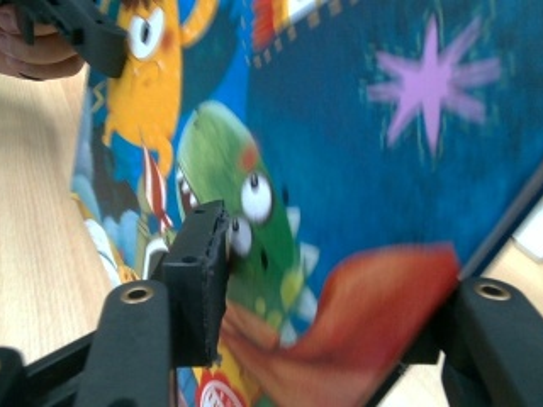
Give the 3D distance separating point <498, 267> and point <355, 34>.

215 millimeters.

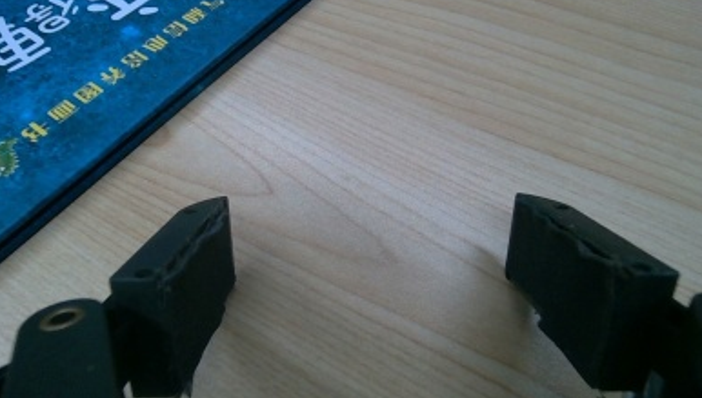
Give the 3D distance separating point <631, 137> and point <673, 11>.

75 millimeters.

